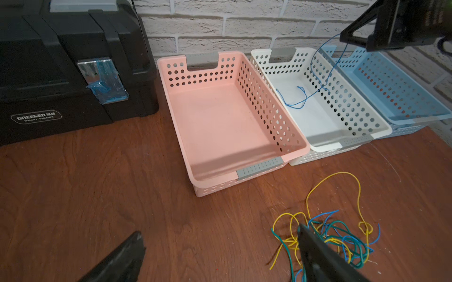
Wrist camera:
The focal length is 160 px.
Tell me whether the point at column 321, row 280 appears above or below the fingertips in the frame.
Below.
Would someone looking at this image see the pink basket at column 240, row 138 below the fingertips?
No.
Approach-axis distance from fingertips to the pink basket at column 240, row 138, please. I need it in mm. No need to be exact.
~264 millimetres.
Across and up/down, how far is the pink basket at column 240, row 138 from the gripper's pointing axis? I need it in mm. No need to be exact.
41 millimetres right, then 63 millimetres down.
